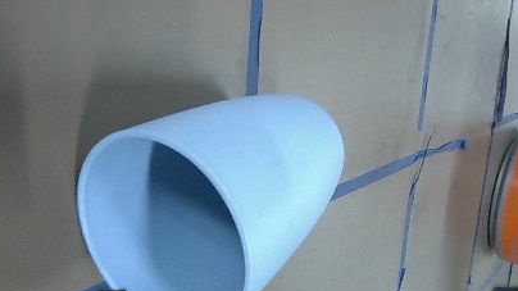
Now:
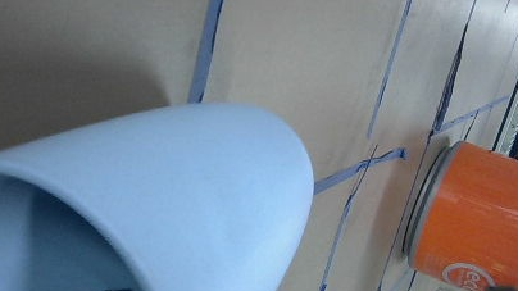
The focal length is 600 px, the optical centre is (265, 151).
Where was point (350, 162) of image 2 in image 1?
[406, 152]
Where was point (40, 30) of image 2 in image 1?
[136, 59]
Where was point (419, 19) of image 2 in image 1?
[451, 21]
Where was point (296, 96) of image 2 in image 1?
[338, 96]
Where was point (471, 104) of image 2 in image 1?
out of view
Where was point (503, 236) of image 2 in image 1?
out of view
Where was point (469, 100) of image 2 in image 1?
out of view
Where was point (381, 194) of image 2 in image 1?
[448, 183]
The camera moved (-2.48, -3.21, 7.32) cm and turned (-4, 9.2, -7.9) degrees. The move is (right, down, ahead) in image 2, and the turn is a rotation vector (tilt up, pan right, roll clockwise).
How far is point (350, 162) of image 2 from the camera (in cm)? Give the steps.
In image 1: (406, 152)
Lens distortion: small
With the camera's turn undone = (406, 152) rotated by (4, -9.2, 7.9) degrees = (309, 123)
Parallax in x = 309 - 350 = -41 px
Pixels from centre = 309 - 265 = 44 px
Depth = (focal length * move right - pixels from centre * move ahead) / parallax = (600 * (-2.48) - 44 * 7.32) / (-41) = (-1488 - 322.08) / (-41) = -1810.08 / (-41) = 44.1 cm
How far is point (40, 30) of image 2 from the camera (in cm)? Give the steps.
In image 1: (136, 59)
Lens distortion: small
With the camera's turn undone = (136, 59) rotated by (4, -9.2, 7.9) degrees = (46, -15)
Parallax in y = -15 - 30 = -45 px
Pixels from centre = -15 - 151 = -166 px
Depth = (focal length * move down - pixels from centre * move ahead) / parallax = (600 * (-3.21) - (-166) * 7.32) / (-45) = (-1926 - (-1215.12)) / (-45) = -710.88 / (-45) = 15.8 cm
